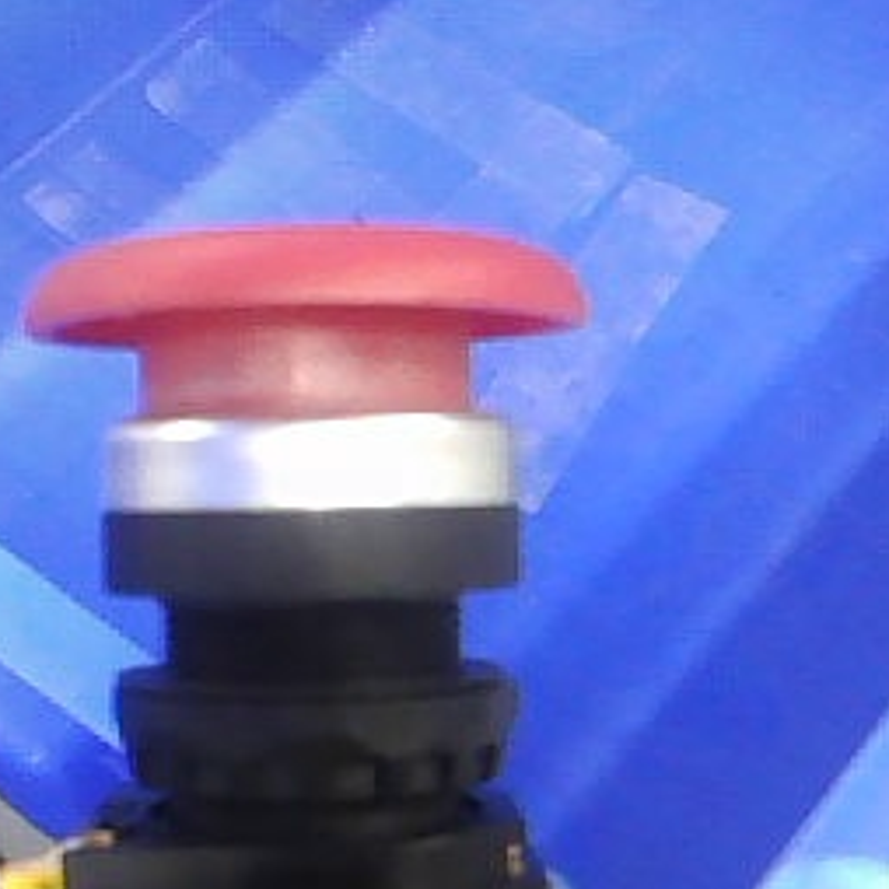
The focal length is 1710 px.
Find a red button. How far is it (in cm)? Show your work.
Location: (309, 292)
Edge pixels: (26, 320), (582, 320)
Span in pixels = 582 - 26 = 556 px
Real span ≈ 3.7 cm
Depth = focal length * real span / span in pixels = 1710 * 3.7 / 556 = 11.4 cm
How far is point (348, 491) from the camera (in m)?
0.108
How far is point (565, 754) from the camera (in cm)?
43.3
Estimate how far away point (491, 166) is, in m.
0.521
